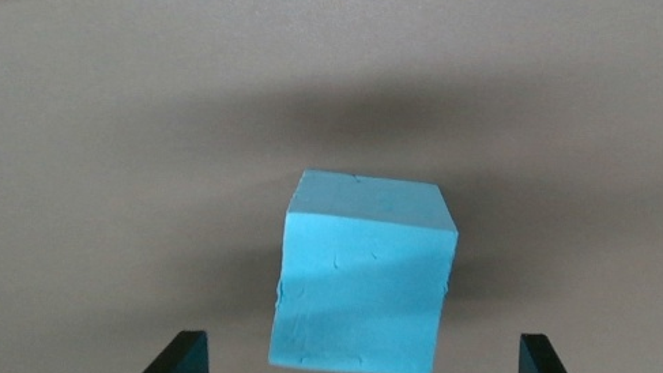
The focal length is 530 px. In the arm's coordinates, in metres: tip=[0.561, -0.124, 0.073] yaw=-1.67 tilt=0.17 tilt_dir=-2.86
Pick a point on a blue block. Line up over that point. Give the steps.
Blue block: at (369, 242)
Spot straight below the gripper: (365, 303)
Error right in the image ≈ 0.003 m
Error up in the image ≈ 0.023 m
Image right, in the arm's axes = (cos(yaw), sin(yaw)) = (cos(-1.67), sin(-1.67)) = (-0.099, -0.995)
Image up, in the arm's axes = (-sin(yaw), cos(yaw)) = (0.995, -0.099)
Move = error right · image right + error up · image up = 0.003 · (-0.099, -0.995) + 0.023 · (0.995, -0.099) = (0.023, -0.005) m
Target = tip + move = (0.561, -0.124) + (0.023, -0.005) = (0.584, -0.129) m
Length of the move = √(0.023² + (-0.005)²) = 0.024 m
Lined up already (within 0.02 m)? 0.024 ≥ 0.02, so no
